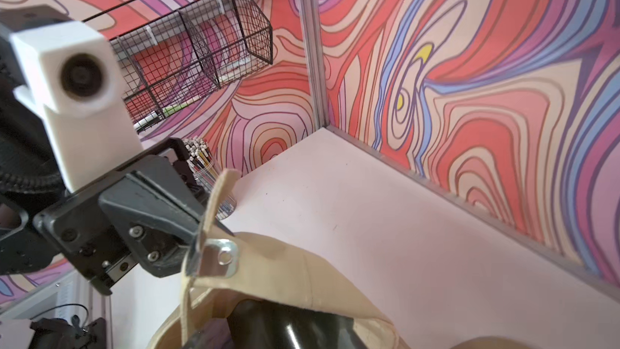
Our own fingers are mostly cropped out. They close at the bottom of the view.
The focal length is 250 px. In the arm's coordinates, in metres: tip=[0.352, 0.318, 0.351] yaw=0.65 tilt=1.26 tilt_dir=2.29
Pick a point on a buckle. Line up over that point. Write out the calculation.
Buckle: at (217, 259)
Where the gripper would land: below the picture
Gap right in the picture ≈ -0.026 m
Gap up in the picture ≈ 0.031 m
Picture right, in the arm's axes = (cos(yaw), sin(yaw)) = (cos(0.65), sin(0.65)) = (0.796, 0.605)
Picture up, in the arm's axes = (-sin(yaw), cos(yaw)) = (-0.605, 0.796)
Move = gap right · picture right + gap up · picture up = -0.026 · (0.796, 0.605) + 0.031 · (-0.605, 0.796) = (-0.039, 0.009) m
New position = tip + move = (0.352, 0.318) + (-0.039, 0.009) = (0.313, 0.327) m
Distance to move = √((-0.039)² + 0.009²) = 0.040 m
Already lined up (within 0.02 m)? 0.040 ≥ 0.02, so no
